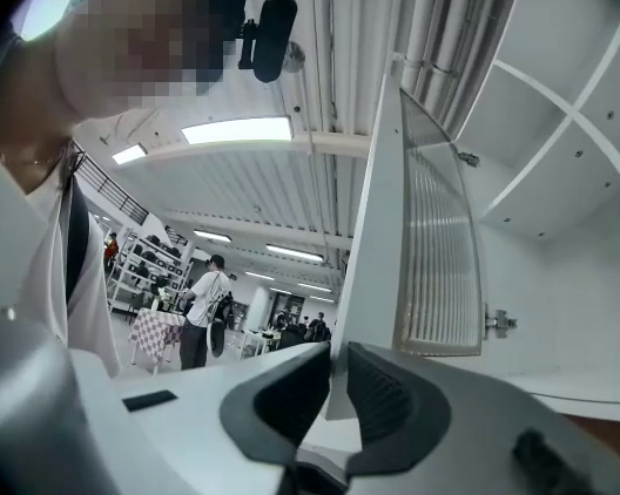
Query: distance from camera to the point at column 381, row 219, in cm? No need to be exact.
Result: about 13 cm
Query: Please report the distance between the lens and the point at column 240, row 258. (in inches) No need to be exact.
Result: about 187 in
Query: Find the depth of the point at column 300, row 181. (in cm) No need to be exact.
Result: about 233 cm
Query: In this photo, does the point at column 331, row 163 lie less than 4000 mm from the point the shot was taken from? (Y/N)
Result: Y
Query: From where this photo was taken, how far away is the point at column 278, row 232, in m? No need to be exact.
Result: about 3.62 m
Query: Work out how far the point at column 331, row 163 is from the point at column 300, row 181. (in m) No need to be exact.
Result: about 0.56 m
